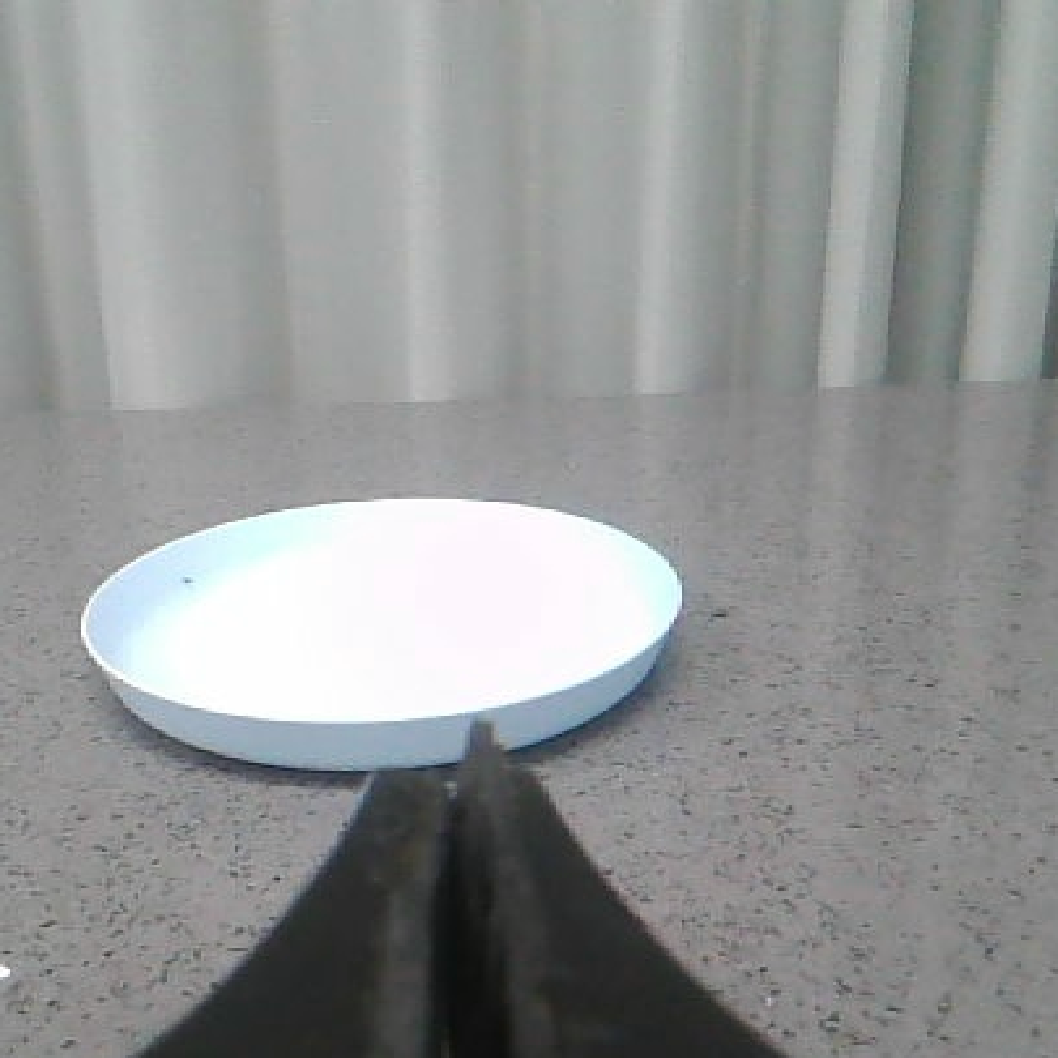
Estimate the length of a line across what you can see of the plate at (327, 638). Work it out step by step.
Physical size ≈ 17.3 cm
Edges: (93, 653), (675, 614)
Size in pixels = √((675 − 93)² + (653 − 614)²) = 583 px
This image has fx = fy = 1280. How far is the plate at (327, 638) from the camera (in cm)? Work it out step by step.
Distance from the camera = focal length × physical size / size in pixels = 1280 × 17.3 / 583 = 38.0 cm
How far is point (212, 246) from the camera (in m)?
0.715
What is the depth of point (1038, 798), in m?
0.311
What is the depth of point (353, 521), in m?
0.485
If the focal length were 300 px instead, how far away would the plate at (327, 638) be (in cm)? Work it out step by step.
Distance from the camera = focal length × physical size / size in pixels = 300 × 17.3 / 583 = 8.9 cm
